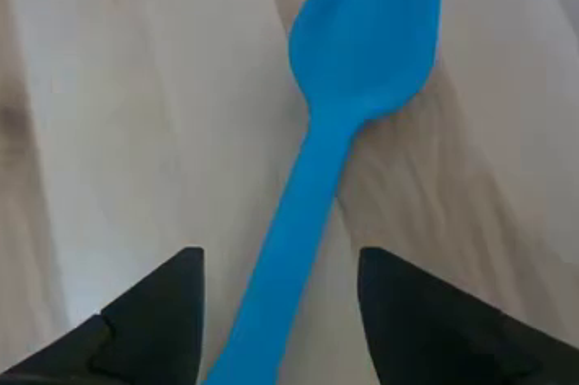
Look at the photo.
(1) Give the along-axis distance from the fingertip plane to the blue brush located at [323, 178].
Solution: Around 46 mm to go.
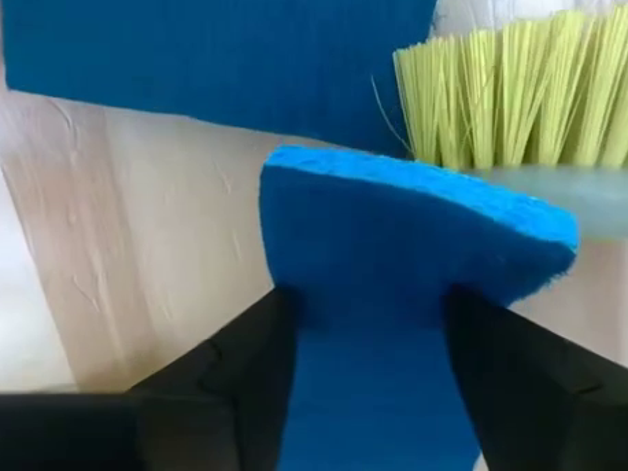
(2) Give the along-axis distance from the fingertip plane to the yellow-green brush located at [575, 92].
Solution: Around 21 mm to go.
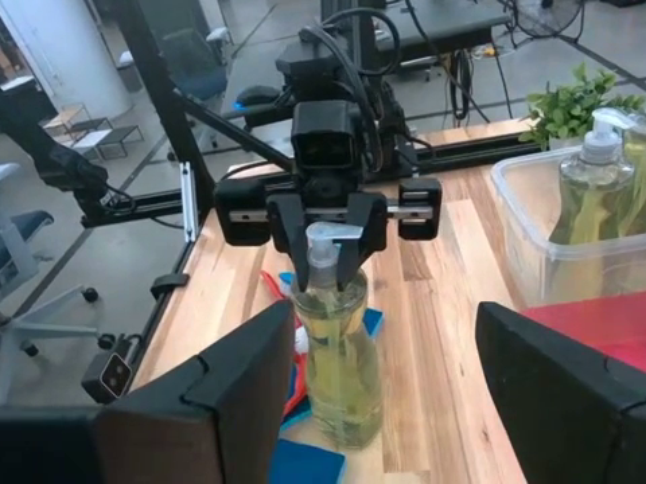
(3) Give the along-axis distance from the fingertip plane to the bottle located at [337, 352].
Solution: Around 202 mm to go.
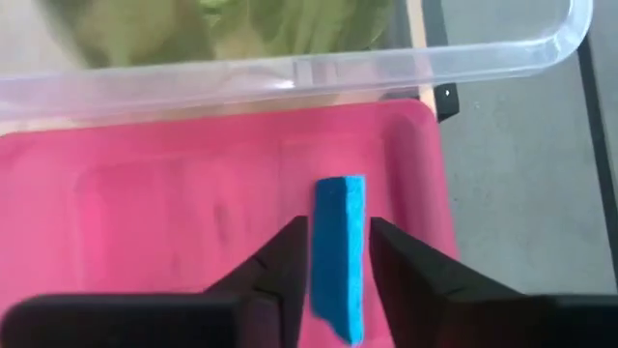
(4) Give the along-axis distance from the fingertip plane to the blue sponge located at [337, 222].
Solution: Around 83 mm to go.
